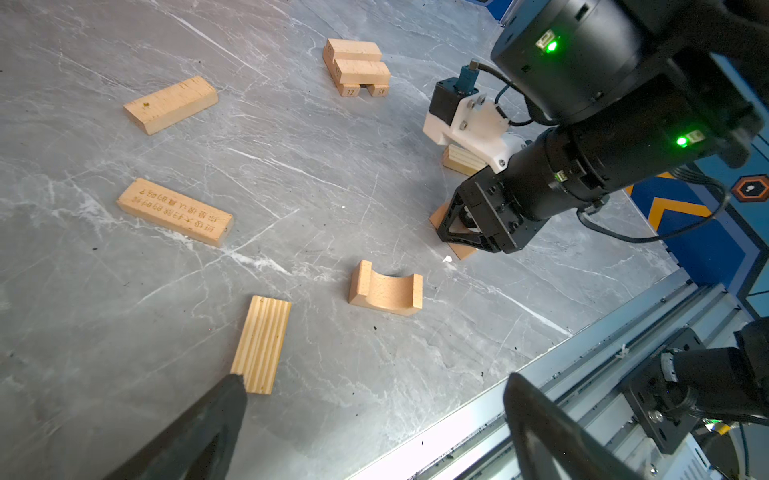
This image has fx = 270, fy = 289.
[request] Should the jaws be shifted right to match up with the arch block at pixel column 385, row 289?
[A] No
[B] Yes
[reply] B
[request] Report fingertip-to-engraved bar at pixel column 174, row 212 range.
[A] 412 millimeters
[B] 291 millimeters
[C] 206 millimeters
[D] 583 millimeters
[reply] C
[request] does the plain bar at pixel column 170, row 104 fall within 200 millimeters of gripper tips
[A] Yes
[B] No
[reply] B
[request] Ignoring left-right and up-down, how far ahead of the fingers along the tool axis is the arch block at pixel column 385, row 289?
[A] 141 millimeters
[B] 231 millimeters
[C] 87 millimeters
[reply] A
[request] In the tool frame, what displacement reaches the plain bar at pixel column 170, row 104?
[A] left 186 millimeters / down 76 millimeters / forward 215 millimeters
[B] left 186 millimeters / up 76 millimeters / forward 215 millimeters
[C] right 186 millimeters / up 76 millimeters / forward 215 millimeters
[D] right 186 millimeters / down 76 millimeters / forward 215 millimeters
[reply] B
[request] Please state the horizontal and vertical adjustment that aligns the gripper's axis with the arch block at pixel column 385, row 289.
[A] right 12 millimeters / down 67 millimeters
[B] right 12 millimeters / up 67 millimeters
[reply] A
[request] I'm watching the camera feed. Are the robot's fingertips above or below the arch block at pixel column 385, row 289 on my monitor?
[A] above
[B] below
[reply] B
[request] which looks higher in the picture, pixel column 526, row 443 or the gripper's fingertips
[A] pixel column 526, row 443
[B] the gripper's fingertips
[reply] B
